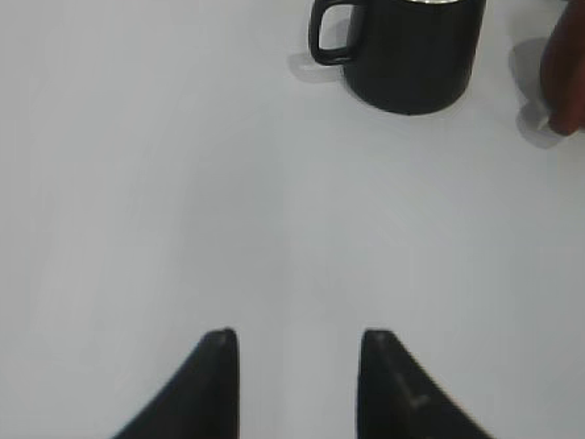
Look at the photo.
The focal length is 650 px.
If I drew a straight line from point 225,375 to point 214,92, how long would it be (centimetres)? Number only. Answer: 36.7
Say whether point 200,150 is located less than 18cm from the camera that shot this. (yes/no) Answer: no
Is it point 572,356 or point 372,107 that's farther from the camera? Answer: point 372,107
Does point 100,59 fall at a range of less than 100cm from the camera? (yes/no) Answer: yes
Work out how far point 225,375 is from the camera's viewpoint. (Unit: centimetres) Number only. Answer: 10.1
Less than 60cm between the lens and point 386,178? (yes/no) Answer: yes
